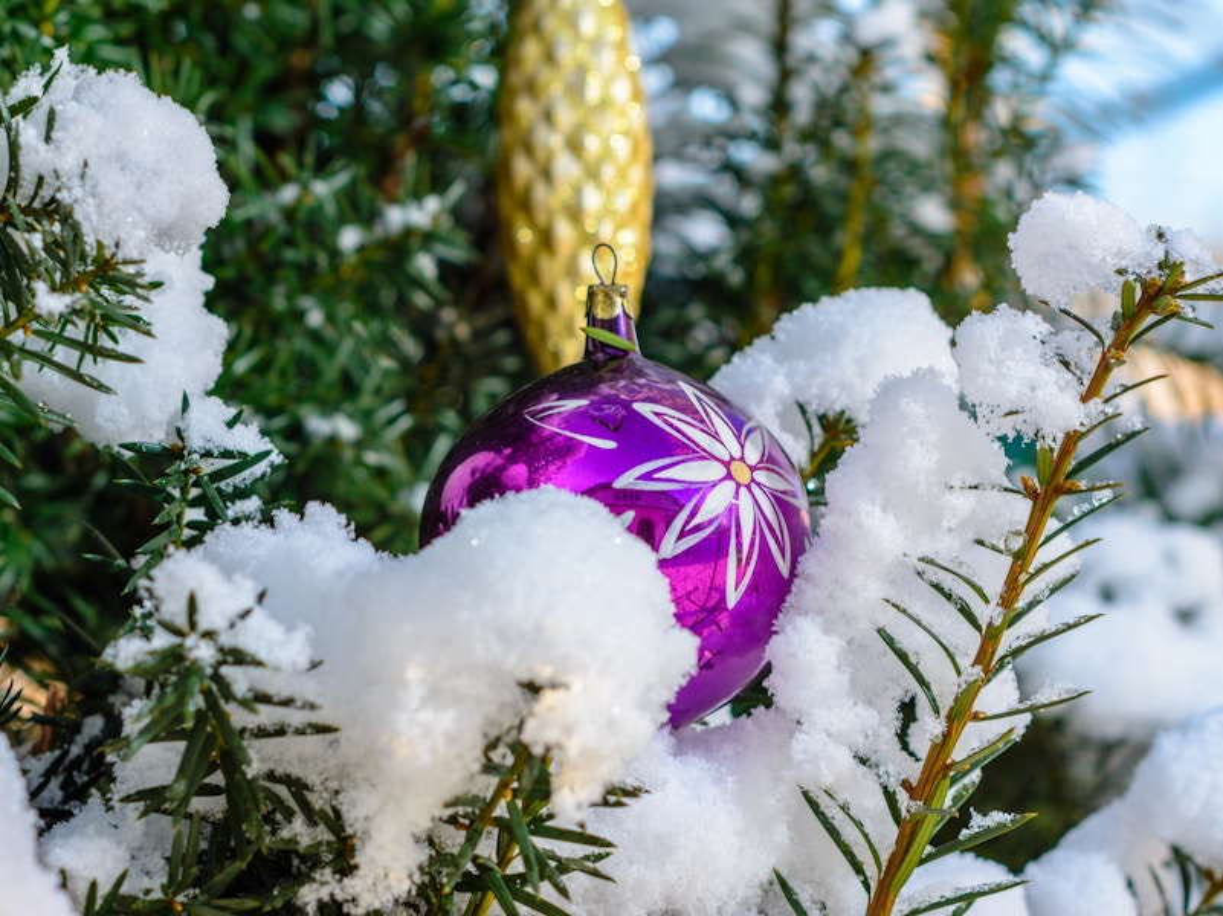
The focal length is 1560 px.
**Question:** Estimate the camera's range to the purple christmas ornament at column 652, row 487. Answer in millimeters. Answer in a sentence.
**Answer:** In this image, the depth of the purple christmas ornament at column 652, row 487 is roughly 275 millimeters.

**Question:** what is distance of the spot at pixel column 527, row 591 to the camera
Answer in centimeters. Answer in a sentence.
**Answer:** The spot at pixel column 527, row 591 lies at roughly 23.2 centimeters from the camera.

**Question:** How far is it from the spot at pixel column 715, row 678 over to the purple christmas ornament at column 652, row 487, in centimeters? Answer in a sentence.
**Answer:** distance from the spot at pixel column 715, row 678 to the purple christmas ornament at column 652, row 487 is roughly 3.7 centimeters

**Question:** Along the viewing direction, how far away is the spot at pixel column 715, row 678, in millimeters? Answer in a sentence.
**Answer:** The spot at pixel column 715, row 678 lies at roughly 281 millimeters from the camera.

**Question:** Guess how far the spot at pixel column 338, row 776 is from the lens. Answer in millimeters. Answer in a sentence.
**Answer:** From where the picture was taken, the spot at pixel column 338, row 776 is about 247 millimeters away.

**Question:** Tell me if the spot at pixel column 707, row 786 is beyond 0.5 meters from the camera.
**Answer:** no

